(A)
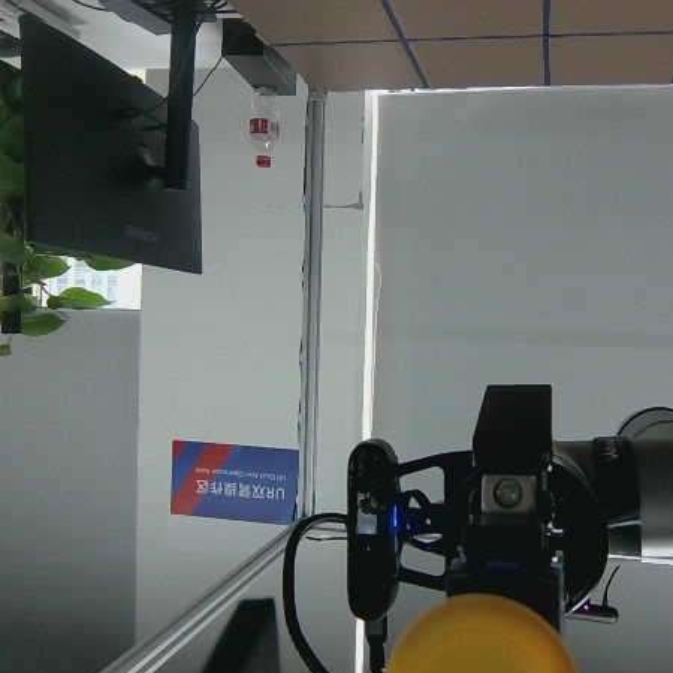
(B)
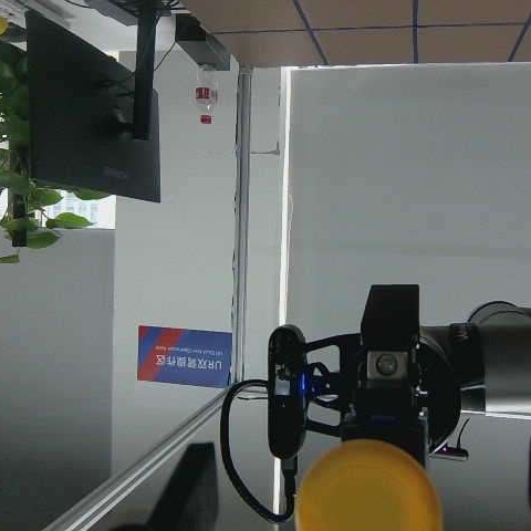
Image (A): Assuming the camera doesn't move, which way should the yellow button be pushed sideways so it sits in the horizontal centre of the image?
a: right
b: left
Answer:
b
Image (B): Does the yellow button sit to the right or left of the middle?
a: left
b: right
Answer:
b
